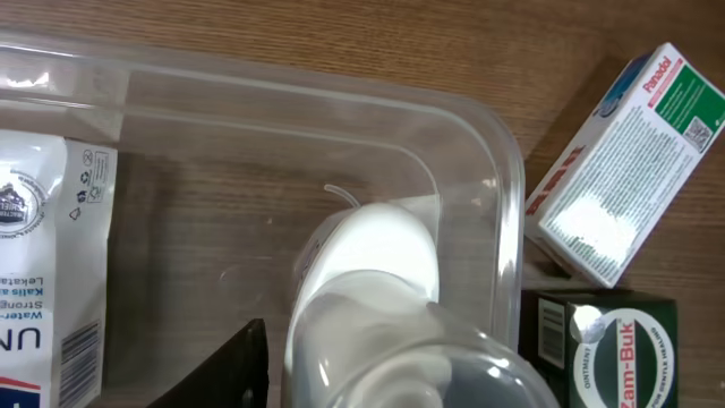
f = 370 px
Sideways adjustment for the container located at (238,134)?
Left: 5.9 cm
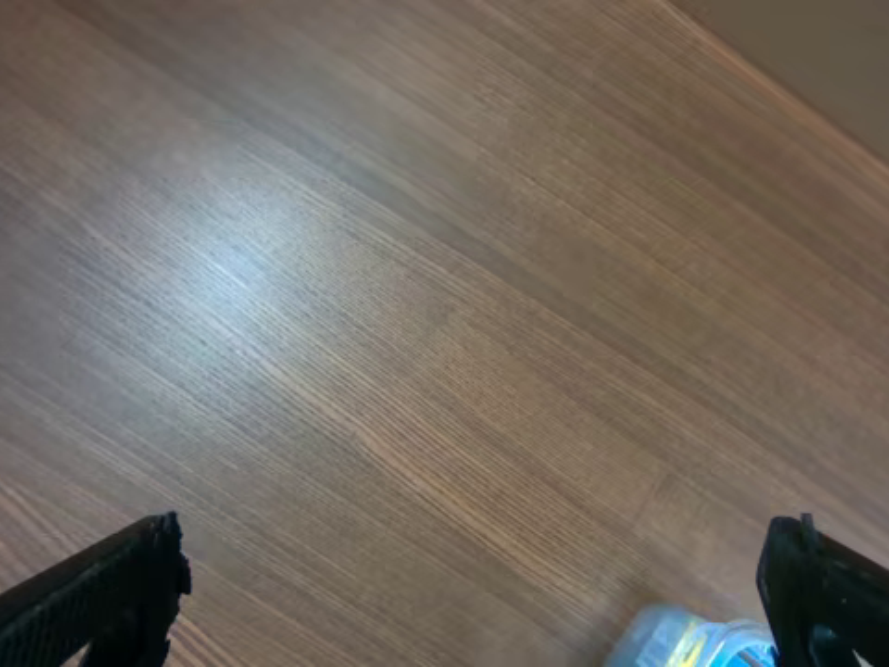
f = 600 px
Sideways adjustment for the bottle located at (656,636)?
Right: 10.5 cm
